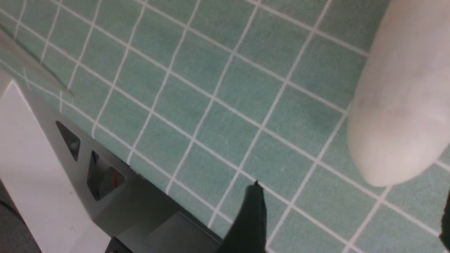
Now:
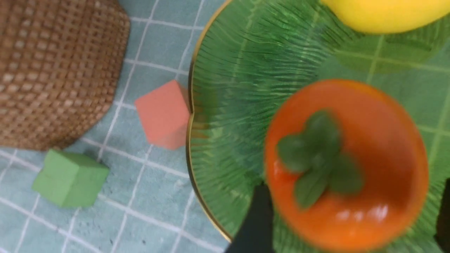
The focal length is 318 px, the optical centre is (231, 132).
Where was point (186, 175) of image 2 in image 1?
out of view
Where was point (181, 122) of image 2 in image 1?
out of view
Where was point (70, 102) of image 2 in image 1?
out of view
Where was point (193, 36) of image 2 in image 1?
out of view
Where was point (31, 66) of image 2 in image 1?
out of view
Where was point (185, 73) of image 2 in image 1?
out of view
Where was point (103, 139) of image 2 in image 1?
out of view
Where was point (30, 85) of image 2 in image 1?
out of view
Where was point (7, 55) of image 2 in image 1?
out of view
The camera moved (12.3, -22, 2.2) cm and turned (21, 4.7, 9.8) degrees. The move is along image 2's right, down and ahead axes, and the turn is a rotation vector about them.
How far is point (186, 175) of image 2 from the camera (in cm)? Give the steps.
In image 1: out of view, so can't triangulate
Depth by eye ≈ 24.9 cm
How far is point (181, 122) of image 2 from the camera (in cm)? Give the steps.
In image 1: out of view, so can't triangulate
Depth by eye ≈ 22.0 cm
